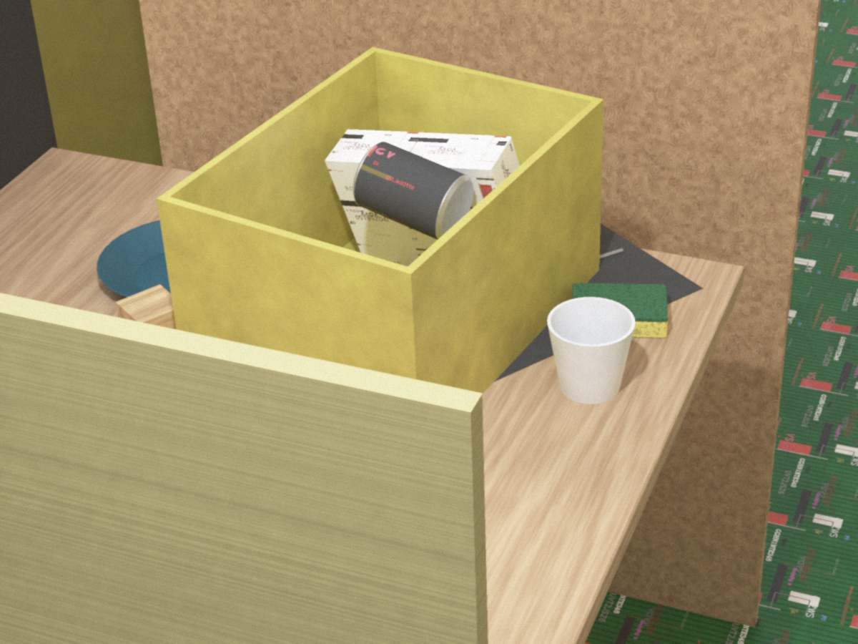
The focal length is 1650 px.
Along the camera's viewing axis, the can @ (412, 189) is 1.71 m out.
The spot at pixel (500, 404) lies at roughly 1.72 m from the camera.
A string stretched from the can @ (412, 189) to the cup @ (588, 362) would measure 0.25 m.
Looking through the camera, the cup @ (588, 362) is about 1.67 m away.
The Euclidean distance from the spot at pixel (538, 199) to the spot at pixel (527, 132) measures 0.17 m.
In camera coordinates, the spot at pixel (538, 199) has a depth of 1.72 m.
